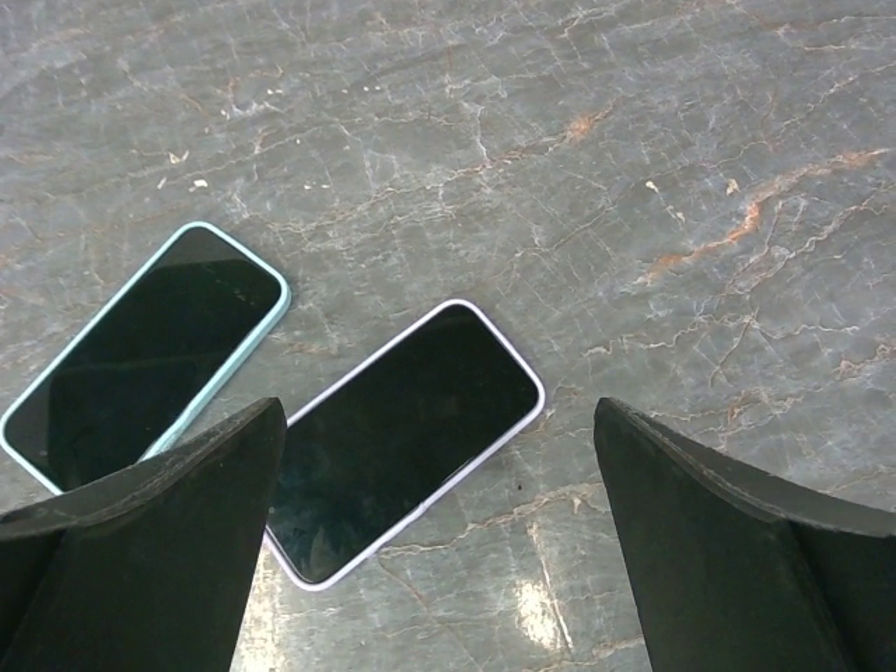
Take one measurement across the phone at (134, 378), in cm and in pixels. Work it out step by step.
True span ≈ 15.0 cm
Opposite edges: (39, 480), (251, 254)
Apparent span = √((251 - 39)² + (480 - 254)²) = 310 px
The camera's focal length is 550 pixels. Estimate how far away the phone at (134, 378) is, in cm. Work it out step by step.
Distance from the camera = focal length · true span / apparent span = 550 · 15.0 / 310 = 26.6 cm
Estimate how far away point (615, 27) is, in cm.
35.7
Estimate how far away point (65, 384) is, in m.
0.28
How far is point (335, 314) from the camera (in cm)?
29.8
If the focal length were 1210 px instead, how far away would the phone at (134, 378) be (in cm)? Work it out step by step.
Distance from the camera = focal length · true span / apparent span = 1210 · 15.0 / 310 = 58.5 cm
